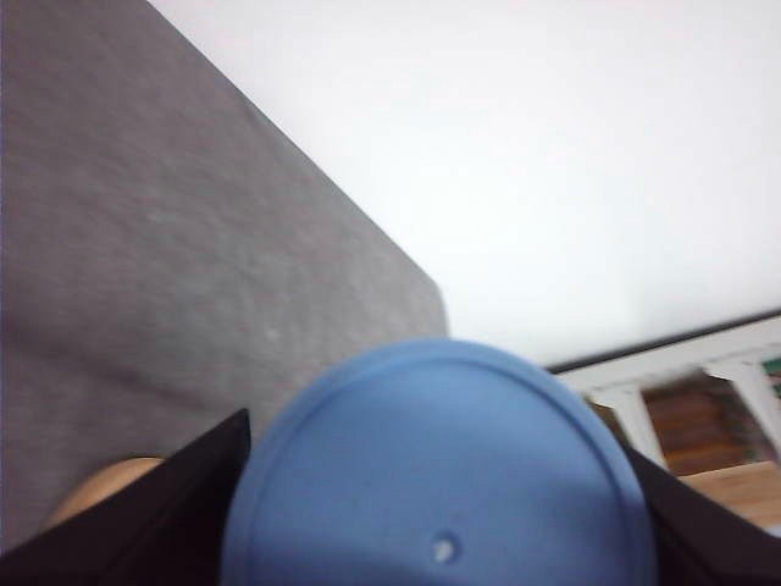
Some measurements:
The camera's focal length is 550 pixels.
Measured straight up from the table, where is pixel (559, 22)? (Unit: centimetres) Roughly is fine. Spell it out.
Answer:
thirty-four centimetres
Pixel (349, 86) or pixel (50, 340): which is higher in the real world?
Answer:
pixel (349, 86)
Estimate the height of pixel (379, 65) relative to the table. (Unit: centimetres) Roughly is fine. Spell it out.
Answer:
fifteen centimetres
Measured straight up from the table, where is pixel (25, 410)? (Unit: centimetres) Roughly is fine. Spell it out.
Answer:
zero centimetres
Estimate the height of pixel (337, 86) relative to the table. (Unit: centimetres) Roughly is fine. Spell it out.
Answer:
ten centimetres
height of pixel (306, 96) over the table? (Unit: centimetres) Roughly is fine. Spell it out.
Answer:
six centimetres
